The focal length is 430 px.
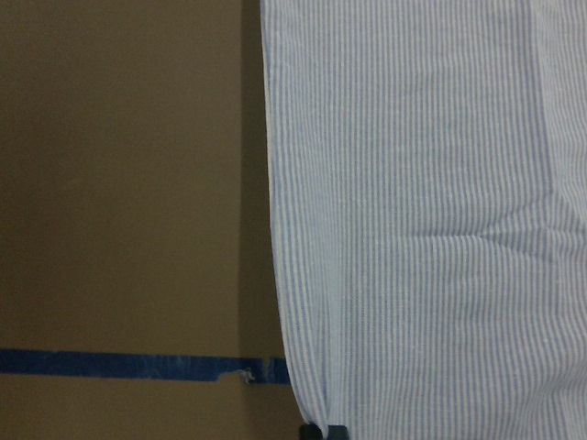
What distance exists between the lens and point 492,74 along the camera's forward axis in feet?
0.76

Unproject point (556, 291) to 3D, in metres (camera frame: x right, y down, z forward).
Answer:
(0.131, 0.035, 0.212)

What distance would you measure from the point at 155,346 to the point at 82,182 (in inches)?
3.37

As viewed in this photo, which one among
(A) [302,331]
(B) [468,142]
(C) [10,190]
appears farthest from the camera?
(B) [468,142]

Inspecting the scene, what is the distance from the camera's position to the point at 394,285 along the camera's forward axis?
21.0cm

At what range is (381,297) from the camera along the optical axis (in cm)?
20.9

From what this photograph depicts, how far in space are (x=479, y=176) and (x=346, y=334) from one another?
0.11m

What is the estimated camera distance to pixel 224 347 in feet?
0.64

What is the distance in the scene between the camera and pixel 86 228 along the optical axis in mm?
201

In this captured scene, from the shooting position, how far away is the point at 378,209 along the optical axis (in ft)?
0.71

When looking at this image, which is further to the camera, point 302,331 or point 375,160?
point 375,160

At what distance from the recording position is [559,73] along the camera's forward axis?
0.23 m

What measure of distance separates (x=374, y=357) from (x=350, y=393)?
0.02m

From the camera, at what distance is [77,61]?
21.6 centimetres

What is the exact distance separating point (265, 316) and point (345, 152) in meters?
0.09

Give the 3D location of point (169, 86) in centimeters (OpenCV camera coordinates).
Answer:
(-6.3, -6.9, 21.5)

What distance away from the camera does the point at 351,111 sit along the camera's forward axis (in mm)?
226

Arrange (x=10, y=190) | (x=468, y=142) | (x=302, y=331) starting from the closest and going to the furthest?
(x=302, y=331), (x=10, y=190), (x=468, y=142)

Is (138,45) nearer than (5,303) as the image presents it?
No

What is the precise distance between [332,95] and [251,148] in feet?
0.18

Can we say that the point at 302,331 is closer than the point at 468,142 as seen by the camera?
Yes

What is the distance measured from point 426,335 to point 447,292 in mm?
23

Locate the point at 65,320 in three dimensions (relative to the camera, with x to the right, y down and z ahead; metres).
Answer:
(-0.104, 0.045, 0.195)
